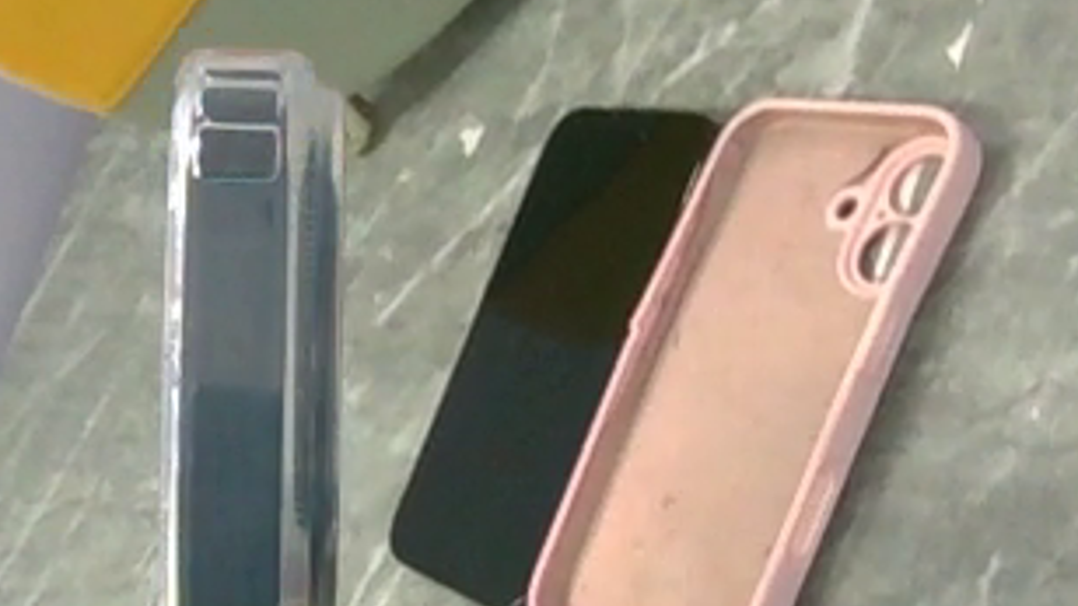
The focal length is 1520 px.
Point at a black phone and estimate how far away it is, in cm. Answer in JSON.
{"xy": [614, 169], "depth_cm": 43.4}
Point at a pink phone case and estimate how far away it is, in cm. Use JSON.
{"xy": [831, 187], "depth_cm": 37.5}
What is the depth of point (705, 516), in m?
0.373
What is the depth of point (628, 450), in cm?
40.2
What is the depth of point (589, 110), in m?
0.453
